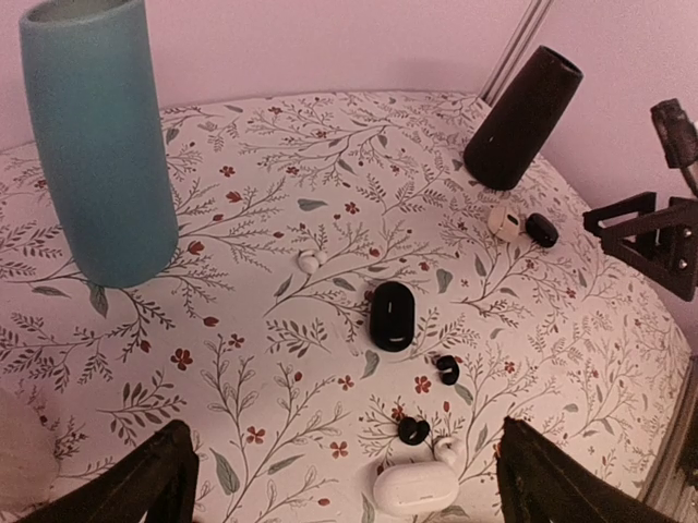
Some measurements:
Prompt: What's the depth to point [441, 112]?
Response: around 62.0 centimetres

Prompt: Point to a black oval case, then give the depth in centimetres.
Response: [392, 315], 30.8 centimetres

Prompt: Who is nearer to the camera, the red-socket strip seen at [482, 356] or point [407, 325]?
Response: no red-socket strip in this image

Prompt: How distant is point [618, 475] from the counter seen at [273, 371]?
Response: around 39.3 centimetres

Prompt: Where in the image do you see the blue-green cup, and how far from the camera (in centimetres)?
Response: [98, 142], 16.9 centimetres

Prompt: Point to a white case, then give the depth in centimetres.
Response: [414, 487], 22.4 centimetres

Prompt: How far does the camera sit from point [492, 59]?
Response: around 67.6 centimetres

